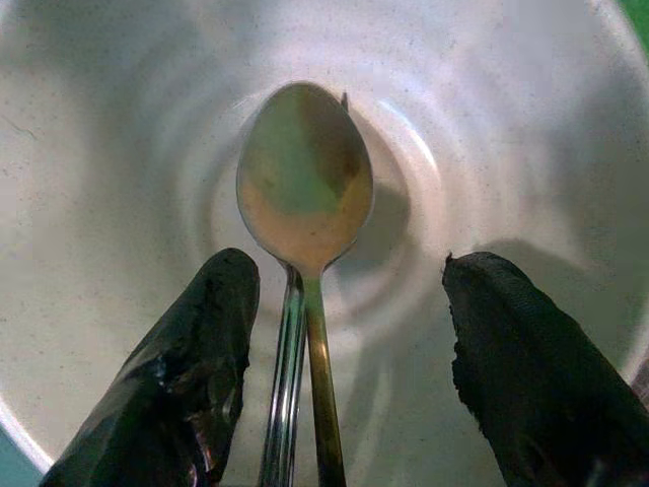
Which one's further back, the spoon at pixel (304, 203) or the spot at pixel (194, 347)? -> The spoon at pixel (304, 203) is further.
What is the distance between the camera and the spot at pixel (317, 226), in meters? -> Close to 0.115m.
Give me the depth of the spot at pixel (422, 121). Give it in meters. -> About 0.132m from the camera.
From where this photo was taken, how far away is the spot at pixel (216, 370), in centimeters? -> 6.8cm or so.
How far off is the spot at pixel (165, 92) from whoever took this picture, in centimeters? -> Depth: 12.0cm.
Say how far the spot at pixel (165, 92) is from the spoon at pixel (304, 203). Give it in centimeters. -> About 5.3cm apart.
